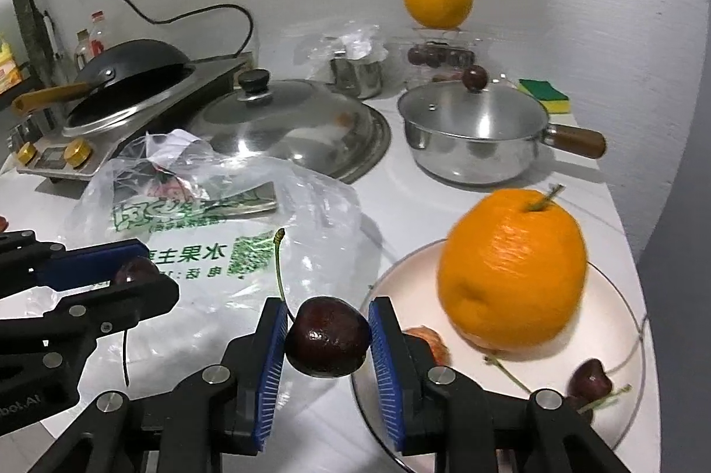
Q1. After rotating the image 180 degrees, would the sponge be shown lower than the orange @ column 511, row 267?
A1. yes

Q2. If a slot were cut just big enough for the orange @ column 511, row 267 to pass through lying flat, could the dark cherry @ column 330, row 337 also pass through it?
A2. yes

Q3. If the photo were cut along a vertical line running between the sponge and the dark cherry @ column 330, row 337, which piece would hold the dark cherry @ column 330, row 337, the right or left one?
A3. left

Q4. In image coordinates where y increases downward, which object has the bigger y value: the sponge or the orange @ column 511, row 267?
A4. the orange

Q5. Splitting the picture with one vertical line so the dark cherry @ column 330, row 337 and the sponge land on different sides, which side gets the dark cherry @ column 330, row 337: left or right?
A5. left

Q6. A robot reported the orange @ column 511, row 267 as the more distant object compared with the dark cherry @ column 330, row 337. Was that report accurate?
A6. yes

